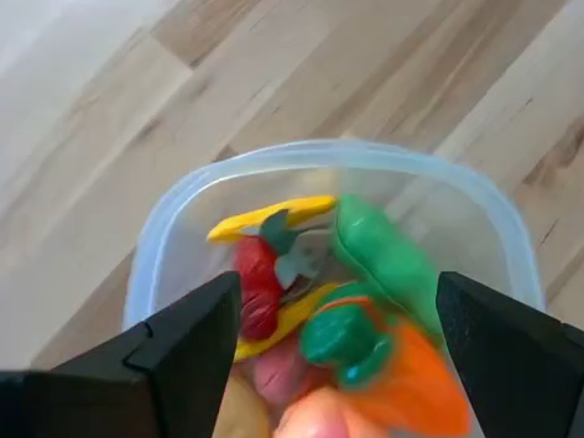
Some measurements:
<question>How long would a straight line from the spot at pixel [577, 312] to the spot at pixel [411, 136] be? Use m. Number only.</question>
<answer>0.120</answer>
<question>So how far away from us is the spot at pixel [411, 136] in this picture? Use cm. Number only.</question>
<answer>20.7</answer>
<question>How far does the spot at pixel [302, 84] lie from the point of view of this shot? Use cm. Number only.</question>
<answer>21.8</answer>
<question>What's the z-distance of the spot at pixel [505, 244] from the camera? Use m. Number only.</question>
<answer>0.196</answer>
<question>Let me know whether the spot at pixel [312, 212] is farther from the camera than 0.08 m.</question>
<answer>Yep</answer>
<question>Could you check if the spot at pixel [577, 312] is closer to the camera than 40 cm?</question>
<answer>Yep</answer>
